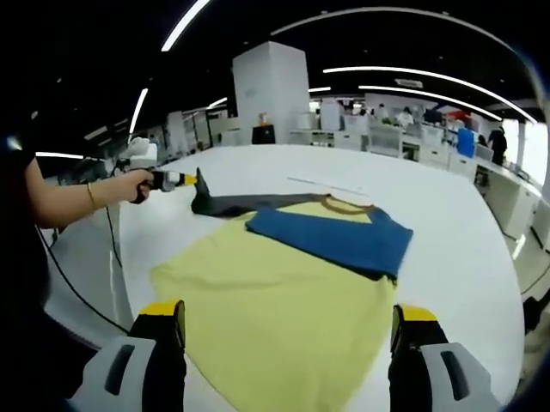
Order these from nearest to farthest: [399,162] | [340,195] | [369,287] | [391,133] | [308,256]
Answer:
[369,287] < [308,256] < [340,195] < [399,162] < [391,133]

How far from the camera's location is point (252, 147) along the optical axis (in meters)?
1.423

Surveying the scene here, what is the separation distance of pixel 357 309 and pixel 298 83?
12.092 feet

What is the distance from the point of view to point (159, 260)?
29.6cm

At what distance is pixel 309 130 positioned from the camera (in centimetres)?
247.8

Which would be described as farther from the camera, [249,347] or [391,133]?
[391,133]

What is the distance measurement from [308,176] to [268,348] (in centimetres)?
54.8

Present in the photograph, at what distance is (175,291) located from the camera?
0.232 m

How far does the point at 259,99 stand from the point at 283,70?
702mm

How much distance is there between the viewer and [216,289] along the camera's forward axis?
23.6 centimetres

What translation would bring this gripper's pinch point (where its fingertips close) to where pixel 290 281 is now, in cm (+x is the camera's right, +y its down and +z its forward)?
(-0.3, 2.8, 11.3)

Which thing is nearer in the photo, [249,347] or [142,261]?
[249,347]

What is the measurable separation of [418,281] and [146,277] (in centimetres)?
45.4

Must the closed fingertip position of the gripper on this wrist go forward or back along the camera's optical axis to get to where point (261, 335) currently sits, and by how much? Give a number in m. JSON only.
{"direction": "forward", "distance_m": 0.047}

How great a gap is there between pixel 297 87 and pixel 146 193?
345.4cm

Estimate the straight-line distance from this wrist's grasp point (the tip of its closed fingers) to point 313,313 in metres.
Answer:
0.089

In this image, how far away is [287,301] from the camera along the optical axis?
0.698 feet

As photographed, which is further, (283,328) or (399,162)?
(399,162)

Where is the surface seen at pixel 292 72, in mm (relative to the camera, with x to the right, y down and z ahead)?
(141, -2702, 2515)

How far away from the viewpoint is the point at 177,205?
0.526m

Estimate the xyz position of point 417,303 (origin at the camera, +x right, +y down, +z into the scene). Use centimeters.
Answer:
(17.2, 10.8, 17.3)

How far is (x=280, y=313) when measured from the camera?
0.198m

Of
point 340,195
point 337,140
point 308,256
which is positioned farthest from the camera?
point 337,140

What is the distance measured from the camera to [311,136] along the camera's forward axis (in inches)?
110.55

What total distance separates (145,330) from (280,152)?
1.109 metres

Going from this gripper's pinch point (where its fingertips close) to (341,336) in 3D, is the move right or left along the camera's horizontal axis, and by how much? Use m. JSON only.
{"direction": "right", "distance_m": 0.050}

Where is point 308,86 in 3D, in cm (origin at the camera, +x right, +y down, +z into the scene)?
(46.2, -267.8, 289.4)
